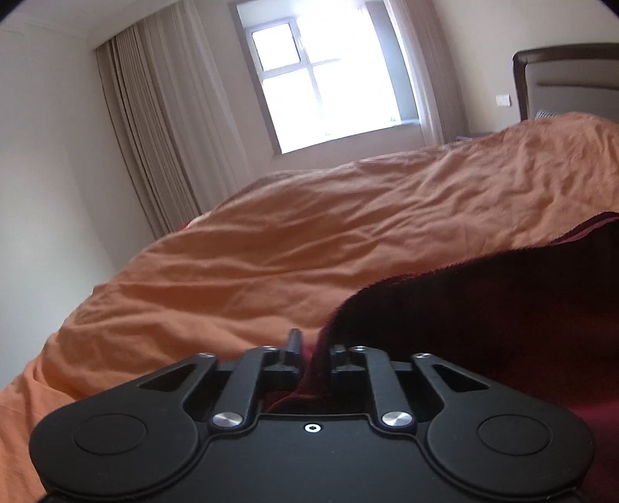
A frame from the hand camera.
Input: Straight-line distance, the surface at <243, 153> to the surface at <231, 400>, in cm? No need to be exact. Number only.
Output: 259
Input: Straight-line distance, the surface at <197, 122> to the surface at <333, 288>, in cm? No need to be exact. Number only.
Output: 250
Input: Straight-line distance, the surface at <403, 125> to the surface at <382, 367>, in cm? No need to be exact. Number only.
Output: 290
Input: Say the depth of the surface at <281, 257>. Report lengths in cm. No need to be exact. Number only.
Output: 41
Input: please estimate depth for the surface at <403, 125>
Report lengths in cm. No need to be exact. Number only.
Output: 247
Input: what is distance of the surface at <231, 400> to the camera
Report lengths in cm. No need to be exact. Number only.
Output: 7
